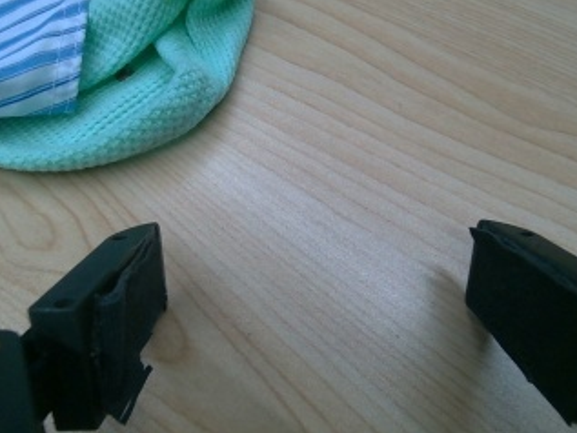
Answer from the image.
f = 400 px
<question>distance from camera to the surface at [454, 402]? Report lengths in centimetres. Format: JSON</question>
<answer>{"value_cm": 9.4}</answer>
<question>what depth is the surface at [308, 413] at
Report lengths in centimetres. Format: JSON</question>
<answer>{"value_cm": 9.2}</answer>
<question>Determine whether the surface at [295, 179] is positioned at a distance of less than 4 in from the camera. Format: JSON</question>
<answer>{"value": false}</answer>
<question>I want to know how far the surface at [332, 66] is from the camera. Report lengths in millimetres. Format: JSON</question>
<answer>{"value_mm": 146}</answer>
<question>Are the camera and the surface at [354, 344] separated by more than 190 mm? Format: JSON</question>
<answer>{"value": false}</answer>
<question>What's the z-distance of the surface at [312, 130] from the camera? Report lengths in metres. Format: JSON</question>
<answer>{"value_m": 0.132}</answer>
